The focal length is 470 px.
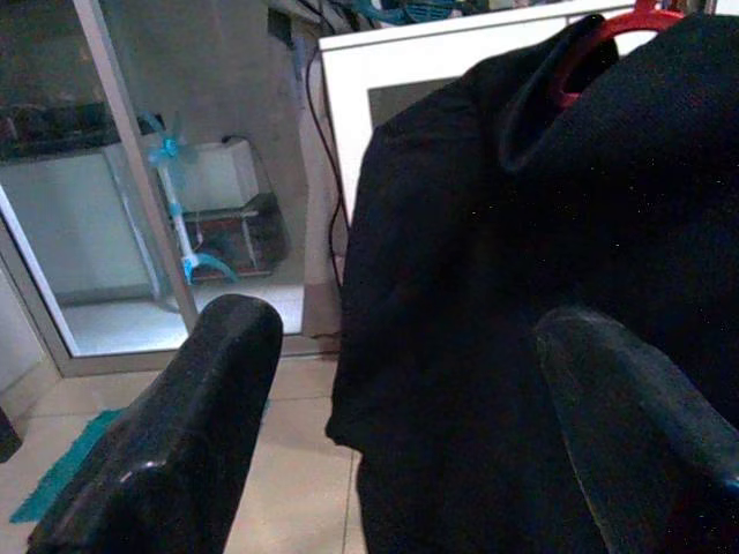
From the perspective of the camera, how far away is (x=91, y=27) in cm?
100.6

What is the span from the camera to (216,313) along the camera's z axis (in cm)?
9.0

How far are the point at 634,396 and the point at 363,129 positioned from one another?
2.328ft

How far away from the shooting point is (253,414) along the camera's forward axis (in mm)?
84

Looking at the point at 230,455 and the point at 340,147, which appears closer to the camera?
the point at 230,455

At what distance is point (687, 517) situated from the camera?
60mm

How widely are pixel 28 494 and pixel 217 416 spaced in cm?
124.1

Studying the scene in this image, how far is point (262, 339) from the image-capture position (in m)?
0.091

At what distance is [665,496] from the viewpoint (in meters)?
0.064

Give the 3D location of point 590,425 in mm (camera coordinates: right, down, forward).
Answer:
(38, 25, 82)

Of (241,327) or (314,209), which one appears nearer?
(241,327)

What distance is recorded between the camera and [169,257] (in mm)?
1191

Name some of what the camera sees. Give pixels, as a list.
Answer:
- garment [554,290]

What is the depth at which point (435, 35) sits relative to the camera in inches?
26.82

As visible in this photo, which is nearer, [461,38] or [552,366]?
[552,366]

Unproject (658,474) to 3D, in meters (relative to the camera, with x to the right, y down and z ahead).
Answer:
(0.039, 0.027, 0.065)

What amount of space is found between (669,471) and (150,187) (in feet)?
4.043

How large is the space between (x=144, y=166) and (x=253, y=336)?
1188 mm
